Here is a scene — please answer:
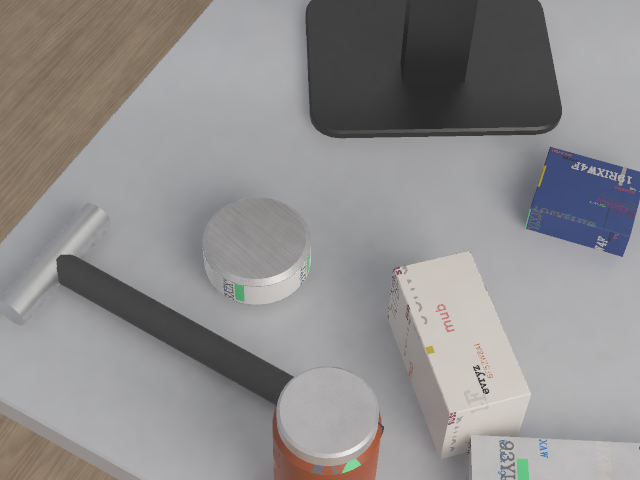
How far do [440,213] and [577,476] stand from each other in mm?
264

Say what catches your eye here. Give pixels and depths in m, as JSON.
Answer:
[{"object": "box", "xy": [456, 352], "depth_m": 0.902}, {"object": "hammer", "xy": [131, 306], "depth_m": 0.975}]

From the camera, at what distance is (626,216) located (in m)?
1.03

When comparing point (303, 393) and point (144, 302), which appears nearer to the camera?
point (303, 393)

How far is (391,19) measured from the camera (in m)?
1.17

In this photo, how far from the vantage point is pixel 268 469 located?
0.93 meters

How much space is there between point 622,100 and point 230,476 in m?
0.49

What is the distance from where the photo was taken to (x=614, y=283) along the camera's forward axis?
3.359ft

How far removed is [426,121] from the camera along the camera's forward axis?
1104 mm

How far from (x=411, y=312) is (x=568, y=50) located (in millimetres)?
371

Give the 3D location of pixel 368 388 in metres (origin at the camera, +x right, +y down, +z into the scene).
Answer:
(0.031, 0.094, 0.808)

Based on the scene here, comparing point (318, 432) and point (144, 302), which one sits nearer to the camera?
point (318, 432)

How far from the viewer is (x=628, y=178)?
41.25 inches

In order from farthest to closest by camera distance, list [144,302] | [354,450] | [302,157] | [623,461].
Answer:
[302,157], [144,302], [623,461], [354,450]

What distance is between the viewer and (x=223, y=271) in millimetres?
983

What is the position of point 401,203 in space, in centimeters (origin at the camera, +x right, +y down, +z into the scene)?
(6.8, -3.0, 106.5)

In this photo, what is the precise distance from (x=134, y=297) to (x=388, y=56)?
1.101 ft

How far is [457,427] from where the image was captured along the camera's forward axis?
896 millimetres
